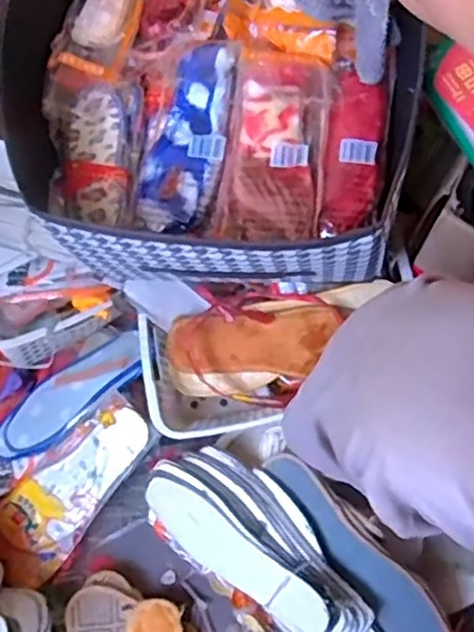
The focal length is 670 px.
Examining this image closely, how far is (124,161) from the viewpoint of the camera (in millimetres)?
616

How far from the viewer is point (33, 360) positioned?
0.766 meters

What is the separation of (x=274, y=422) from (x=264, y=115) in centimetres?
31.1

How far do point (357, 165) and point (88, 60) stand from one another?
27.6 cm

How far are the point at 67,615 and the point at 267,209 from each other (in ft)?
1.531

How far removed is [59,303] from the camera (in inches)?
29.71

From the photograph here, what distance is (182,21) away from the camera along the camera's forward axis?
2.029 feet

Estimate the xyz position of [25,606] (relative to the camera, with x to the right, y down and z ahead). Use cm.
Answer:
(-20.6, 28.4, 71.5)

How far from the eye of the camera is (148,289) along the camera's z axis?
2.344 ft

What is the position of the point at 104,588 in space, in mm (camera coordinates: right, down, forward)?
(-132, 274, 727)

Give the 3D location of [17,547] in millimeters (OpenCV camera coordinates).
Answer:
(-225, 237, 746)

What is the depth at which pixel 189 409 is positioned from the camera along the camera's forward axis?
31.39 inches

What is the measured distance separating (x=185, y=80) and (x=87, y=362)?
34.1 cm

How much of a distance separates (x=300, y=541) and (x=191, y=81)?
1.490ft

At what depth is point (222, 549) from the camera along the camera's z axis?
696mm

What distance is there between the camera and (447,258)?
2.021 feet

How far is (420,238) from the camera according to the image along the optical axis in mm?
671

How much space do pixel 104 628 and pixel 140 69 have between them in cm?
55.6
